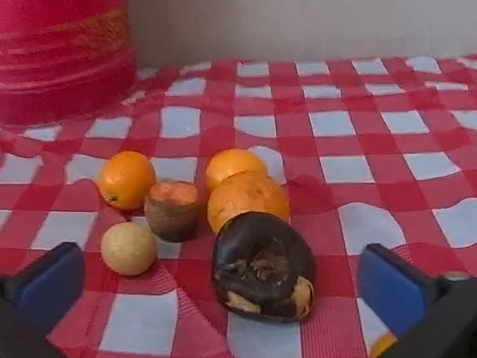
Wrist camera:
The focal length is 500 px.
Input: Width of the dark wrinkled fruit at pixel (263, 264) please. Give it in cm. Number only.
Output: 4.2
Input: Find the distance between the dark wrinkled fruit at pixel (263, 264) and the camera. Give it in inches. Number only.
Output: 7.4
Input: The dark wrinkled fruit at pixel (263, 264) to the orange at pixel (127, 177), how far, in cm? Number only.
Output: 9.9
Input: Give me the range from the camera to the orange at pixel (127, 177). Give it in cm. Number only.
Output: 25.7
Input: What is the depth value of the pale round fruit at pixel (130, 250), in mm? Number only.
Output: 209
